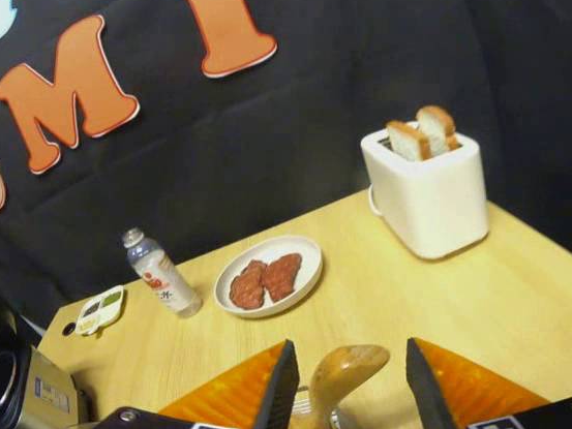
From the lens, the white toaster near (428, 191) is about 0.36 meters away.
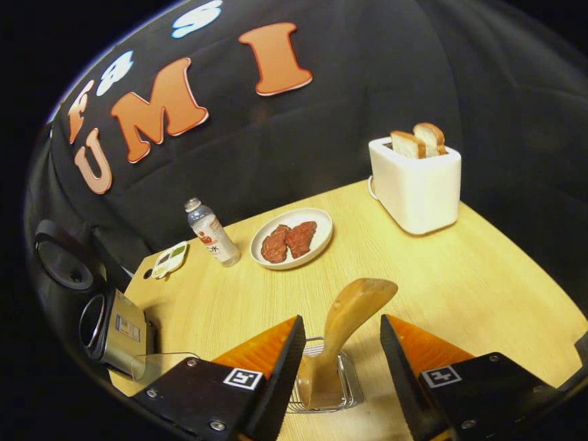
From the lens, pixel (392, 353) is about 0.09 meters away.
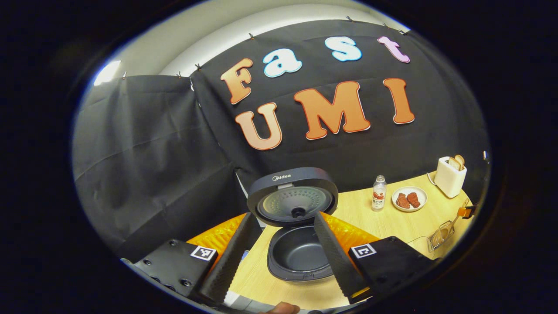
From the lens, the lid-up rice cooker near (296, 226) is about 0.40 meters away.
